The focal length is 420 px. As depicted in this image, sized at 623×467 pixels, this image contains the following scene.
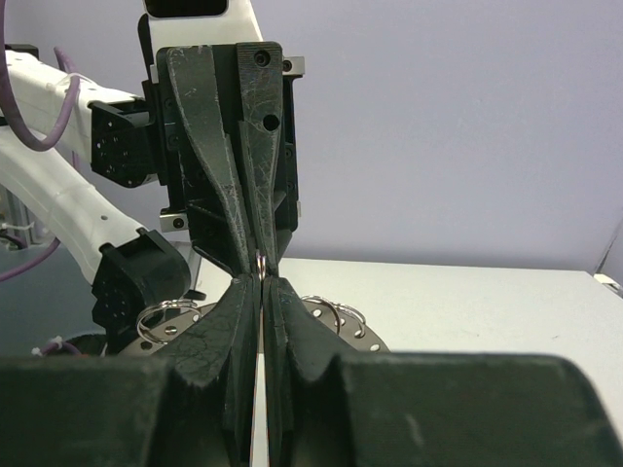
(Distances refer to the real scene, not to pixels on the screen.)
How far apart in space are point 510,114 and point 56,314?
72.7 centimetres

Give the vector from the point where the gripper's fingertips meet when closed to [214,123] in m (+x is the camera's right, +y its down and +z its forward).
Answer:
(-0.027, -0.068, 0.041)

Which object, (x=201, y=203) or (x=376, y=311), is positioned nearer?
(x=201, y=203)

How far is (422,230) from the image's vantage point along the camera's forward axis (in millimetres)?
767

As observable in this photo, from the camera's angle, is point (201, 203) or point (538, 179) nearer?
point (201, 203)

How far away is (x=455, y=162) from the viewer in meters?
0.72

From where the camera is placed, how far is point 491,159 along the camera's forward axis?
0.72 m

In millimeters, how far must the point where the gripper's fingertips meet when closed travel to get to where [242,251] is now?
21

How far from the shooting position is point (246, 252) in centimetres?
16.3

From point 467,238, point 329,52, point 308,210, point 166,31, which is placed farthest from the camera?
point 467,238

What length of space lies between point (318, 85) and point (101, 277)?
16.51 inches

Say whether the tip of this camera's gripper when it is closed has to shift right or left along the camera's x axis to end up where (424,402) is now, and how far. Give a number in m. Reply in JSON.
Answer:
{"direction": "right", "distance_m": 0.026}

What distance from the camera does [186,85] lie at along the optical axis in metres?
0.19

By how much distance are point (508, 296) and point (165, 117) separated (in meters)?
0.66

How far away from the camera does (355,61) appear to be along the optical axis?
0.63 meters

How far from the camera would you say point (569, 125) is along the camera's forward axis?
0.72 metres

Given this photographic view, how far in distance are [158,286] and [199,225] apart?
0.21m

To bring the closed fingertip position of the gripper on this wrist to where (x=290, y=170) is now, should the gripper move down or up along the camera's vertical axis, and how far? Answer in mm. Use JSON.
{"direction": "up", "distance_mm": 52}

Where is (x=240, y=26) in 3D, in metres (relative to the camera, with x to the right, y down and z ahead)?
(-0.036, -0.105, 0.211)

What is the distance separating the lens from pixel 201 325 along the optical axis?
94 millimetres

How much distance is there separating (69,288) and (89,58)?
0.33m

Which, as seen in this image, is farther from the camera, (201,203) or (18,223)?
(18,223)

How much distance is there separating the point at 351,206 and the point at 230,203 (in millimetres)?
568

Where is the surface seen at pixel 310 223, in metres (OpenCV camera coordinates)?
(-0.004, -0.018, 0.733)

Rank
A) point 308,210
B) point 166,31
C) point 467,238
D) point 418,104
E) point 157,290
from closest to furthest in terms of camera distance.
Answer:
point 166,31 < point 157,290 < point 418,104 < point 308,210 < point 467,238

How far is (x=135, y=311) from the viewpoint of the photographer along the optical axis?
0.38m

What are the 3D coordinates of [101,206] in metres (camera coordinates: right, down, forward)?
(-0.216, -0.028, 0.415)
